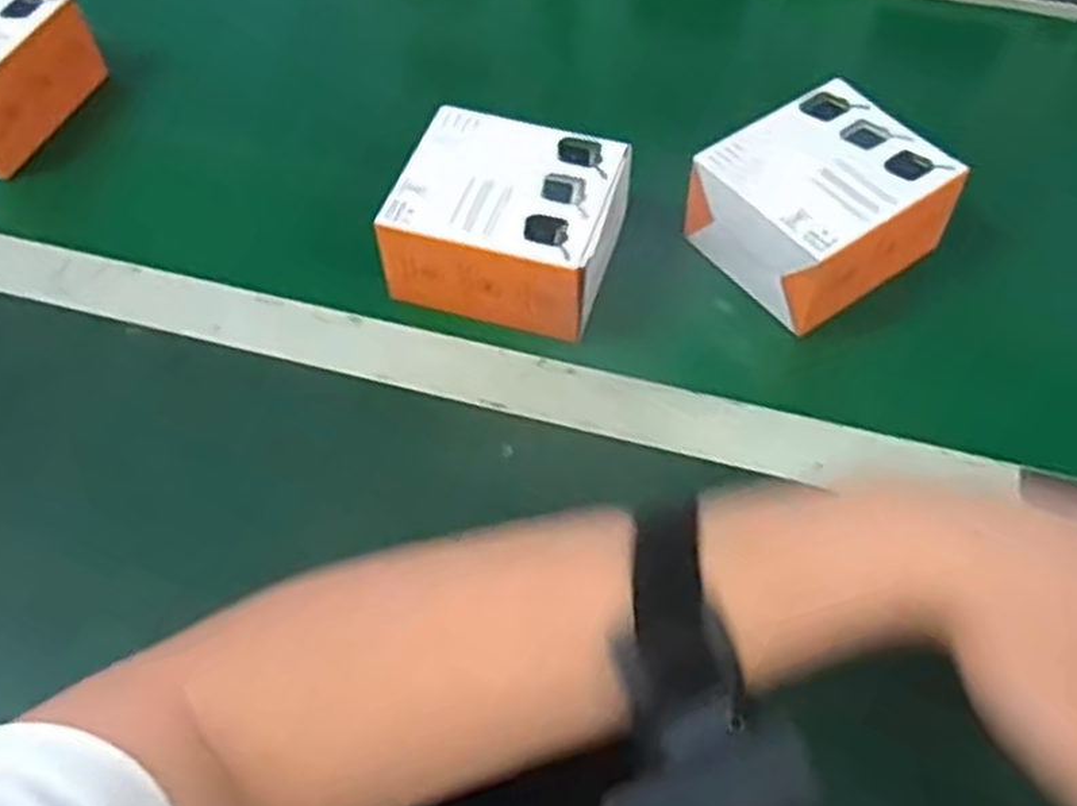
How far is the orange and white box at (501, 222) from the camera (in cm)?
55.1
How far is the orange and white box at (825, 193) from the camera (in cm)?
55.5
